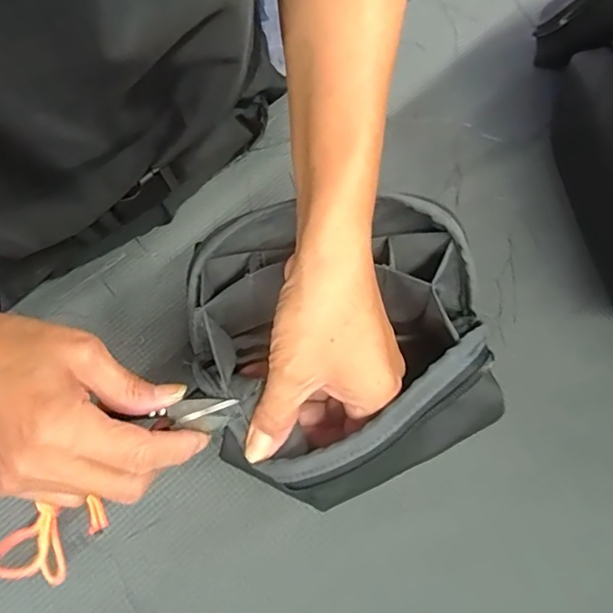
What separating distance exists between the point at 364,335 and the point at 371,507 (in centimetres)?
16.1

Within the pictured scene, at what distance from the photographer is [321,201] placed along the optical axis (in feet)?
0.785

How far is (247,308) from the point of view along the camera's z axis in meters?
0.306

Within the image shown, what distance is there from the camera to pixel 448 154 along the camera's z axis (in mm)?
419

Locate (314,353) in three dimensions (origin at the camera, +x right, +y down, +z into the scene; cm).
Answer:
(0.4, 2.1, 23.8)

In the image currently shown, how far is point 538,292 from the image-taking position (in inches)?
14.86

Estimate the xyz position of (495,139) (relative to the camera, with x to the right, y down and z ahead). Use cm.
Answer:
(15.0, -13.3, 42.3)

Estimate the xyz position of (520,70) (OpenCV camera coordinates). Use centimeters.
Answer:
(18.1, -20.1, 45.1)

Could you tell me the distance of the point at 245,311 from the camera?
30.8cm

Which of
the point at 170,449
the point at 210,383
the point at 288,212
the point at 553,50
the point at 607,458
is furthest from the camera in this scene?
the point at 553,50

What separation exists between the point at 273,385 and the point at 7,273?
0.194 metres

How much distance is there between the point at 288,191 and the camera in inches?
15.83

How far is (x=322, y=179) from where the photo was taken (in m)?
0.240

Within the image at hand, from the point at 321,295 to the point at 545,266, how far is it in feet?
0.721

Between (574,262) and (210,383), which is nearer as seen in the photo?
(210,383)

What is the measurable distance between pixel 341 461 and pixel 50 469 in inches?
4.89

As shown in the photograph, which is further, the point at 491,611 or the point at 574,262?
the point at 574,262

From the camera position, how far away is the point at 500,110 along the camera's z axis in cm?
43.6

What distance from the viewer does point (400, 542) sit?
1.146 ft

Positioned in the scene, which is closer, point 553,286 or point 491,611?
point 491,611

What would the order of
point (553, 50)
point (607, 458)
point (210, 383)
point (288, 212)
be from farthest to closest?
point (553, 50) → point (607, 458) → point (288, 212) → point (210, 383)

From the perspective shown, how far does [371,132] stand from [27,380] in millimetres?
184

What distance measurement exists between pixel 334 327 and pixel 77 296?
0.213 m
